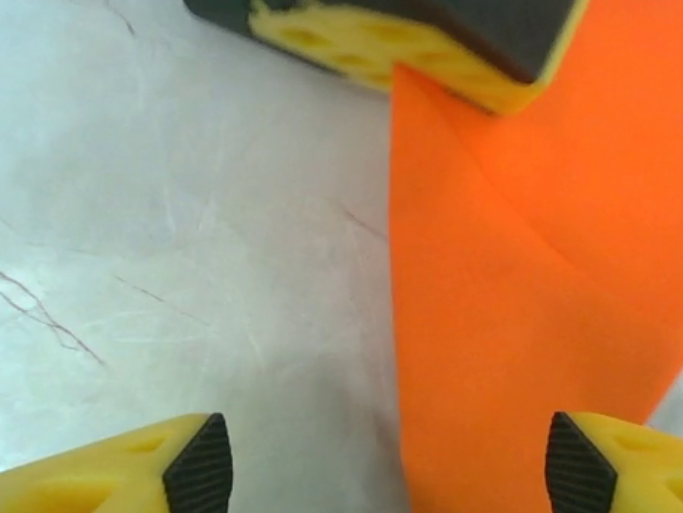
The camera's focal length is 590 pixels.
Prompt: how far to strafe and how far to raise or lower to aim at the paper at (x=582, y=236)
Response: Right 47mm, up 7mm.

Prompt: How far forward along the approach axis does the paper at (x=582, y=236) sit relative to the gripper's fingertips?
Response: Roughly 57mm.

